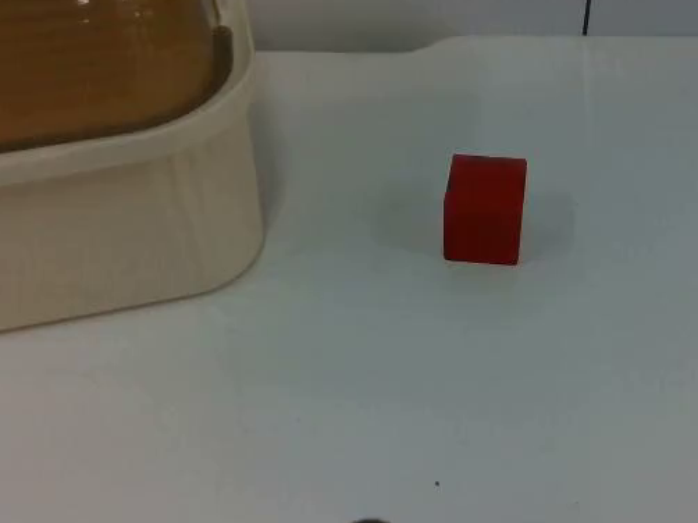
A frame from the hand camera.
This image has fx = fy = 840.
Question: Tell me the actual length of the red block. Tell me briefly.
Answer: close to 6.6 cm

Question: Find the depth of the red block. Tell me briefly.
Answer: Roughly 51.2 cm from the viewpoint.

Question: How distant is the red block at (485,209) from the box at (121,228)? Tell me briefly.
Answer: About 20.8 cm.

